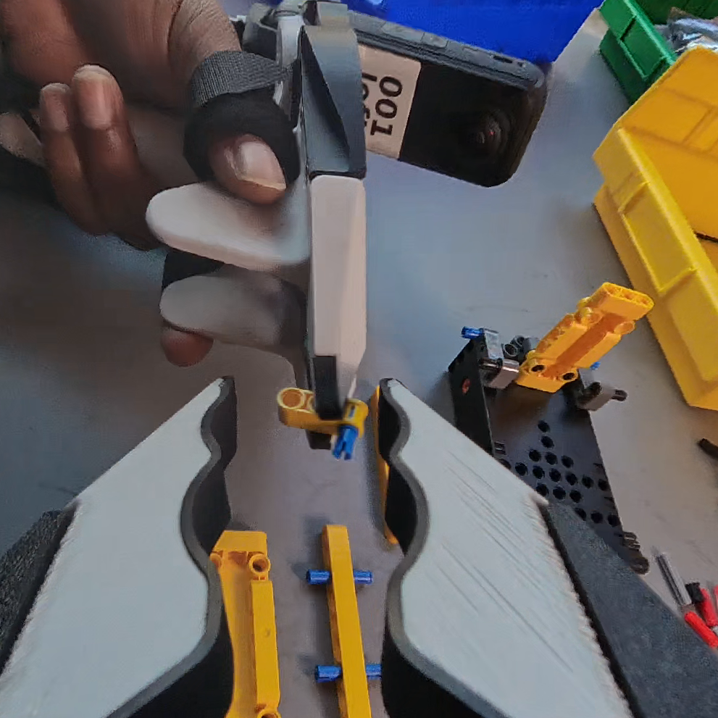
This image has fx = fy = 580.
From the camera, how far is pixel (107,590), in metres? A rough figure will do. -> 0.07 m
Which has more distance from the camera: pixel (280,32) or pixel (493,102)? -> pixel (493,102)
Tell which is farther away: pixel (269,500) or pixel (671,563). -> pixel (671,563)
